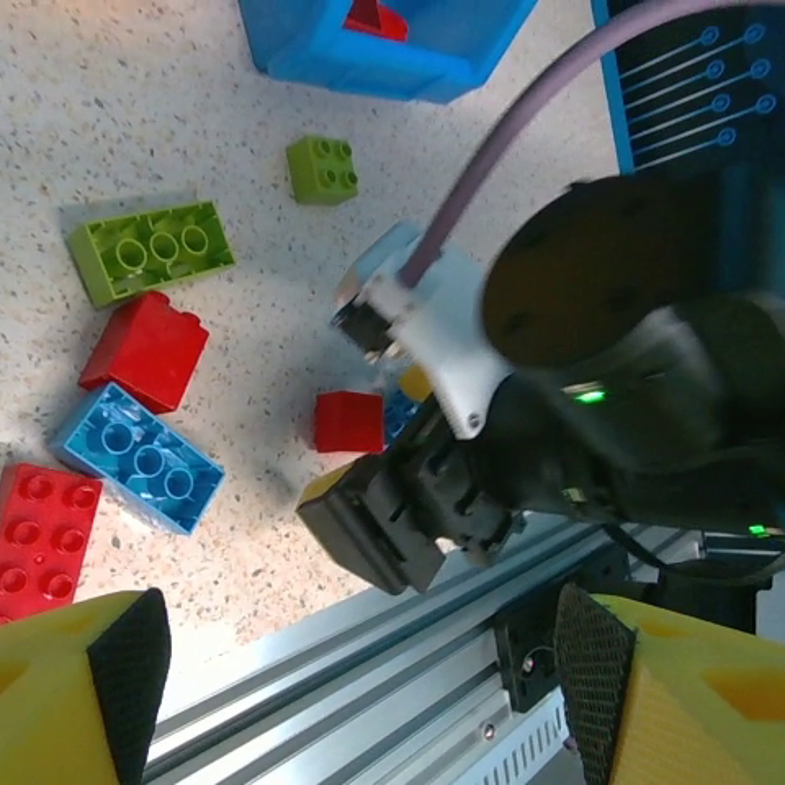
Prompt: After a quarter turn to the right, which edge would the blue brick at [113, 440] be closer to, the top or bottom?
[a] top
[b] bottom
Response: [a] top

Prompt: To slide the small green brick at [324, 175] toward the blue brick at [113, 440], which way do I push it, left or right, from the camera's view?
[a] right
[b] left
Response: [b] left

